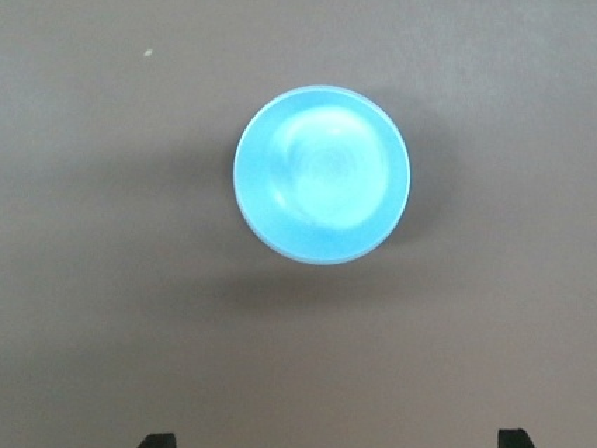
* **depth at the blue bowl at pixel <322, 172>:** 41.2 centimetres
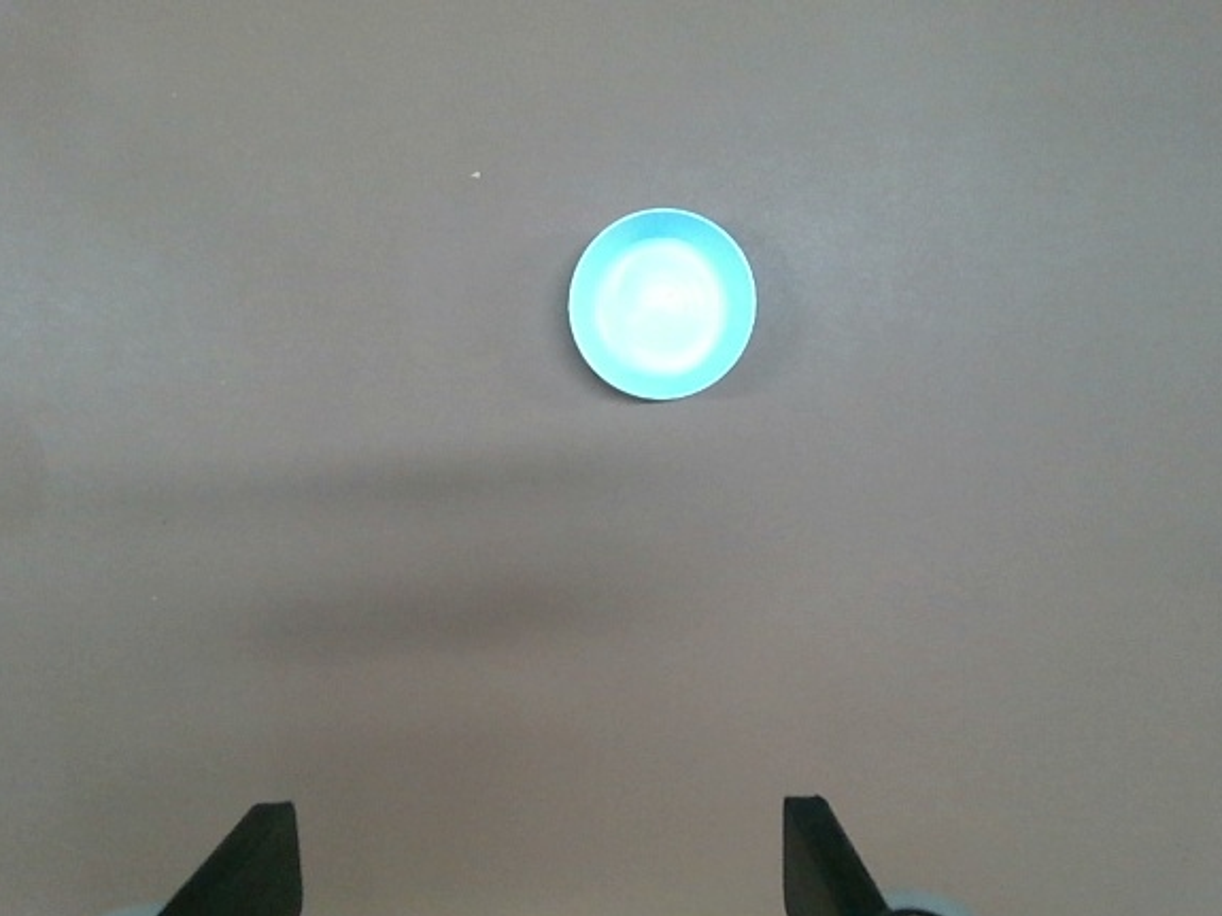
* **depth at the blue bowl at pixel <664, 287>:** 56.3 centimetres
